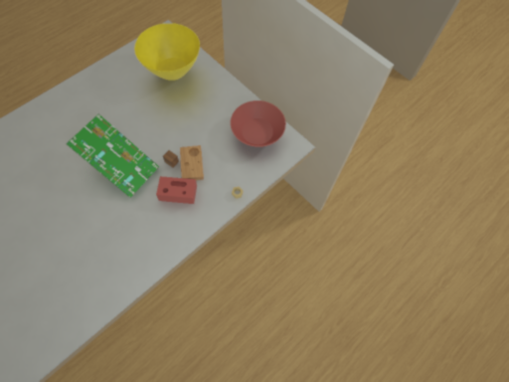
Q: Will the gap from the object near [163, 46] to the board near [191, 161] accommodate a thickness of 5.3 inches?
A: yes
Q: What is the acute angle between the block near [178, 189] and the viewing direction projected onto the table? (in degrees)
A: approx. 89°
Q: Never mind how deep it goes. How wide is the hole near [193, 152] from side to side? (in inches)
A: approx. 1.1 inches
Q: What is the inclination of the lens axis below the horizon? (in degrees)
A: approx. 64°
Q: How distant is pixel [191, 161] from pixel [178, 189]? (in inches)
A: approx. 3.7 inches
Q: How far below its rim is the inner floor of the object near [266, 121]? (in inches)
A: approx. 1.5 inches
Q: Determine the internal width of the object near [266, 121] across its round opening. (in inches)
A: approx. 5.6 inches
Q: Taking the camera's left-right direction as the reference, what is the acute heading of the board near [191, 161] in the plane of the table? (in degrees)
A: approx. 82°
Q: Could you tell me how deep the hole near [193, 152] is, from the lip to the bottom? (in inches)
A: approx. 0.5 inches
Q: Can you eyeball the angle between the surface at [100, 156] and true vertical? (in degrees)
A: approx. 64°
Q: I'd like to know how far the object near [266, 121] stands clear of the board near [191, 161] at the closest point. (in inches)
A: approx. 3.5 inches
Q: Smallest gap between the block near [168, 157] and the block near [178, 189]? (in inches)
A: approx. 1.7 inches
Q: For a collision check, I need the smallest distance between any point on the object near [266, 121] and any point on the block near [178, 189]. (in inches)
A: approx. 6.0 inches
